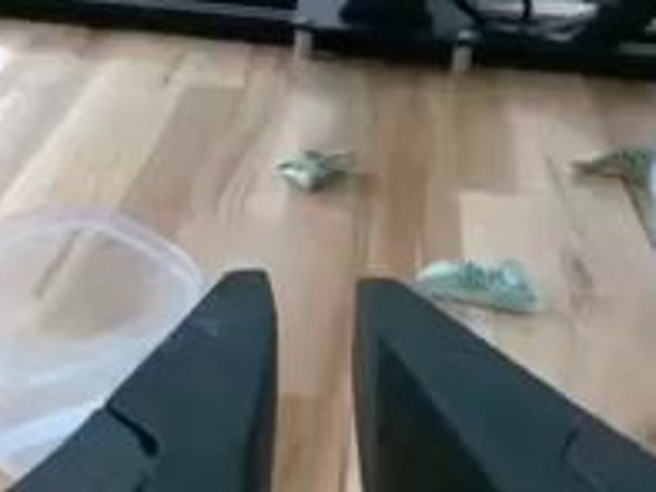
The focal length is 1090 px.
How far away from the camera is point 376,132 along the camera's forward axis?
63.4cm

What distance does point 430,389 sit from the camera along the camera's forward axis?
0.268 feet

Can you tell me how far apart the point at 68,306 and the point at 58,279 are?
0.021 metres

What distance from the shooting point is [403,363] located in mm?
87

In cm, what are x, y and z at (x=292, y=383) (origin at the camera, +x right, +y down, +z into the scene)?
(-1.5, 5.1, 41.8)

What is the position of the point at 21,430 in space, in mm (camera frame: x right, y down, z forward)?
(-105, 62, 368)

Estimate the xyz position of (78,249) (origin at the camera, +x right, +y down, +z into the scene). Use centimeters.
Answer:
(-11.4, 0.1, 48.5)

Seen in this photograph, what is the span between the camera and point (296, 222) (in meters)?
0.530

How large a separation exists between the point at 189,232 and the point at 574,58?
354 millimetres

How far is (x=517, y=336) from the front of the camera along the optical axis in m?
0.460

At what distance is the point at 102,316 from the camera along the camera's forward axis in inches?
17.43

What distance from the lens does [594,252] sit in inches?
20.80

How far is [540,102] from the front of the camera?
2.293ft

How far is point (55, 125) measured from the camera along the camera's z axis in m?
0.606
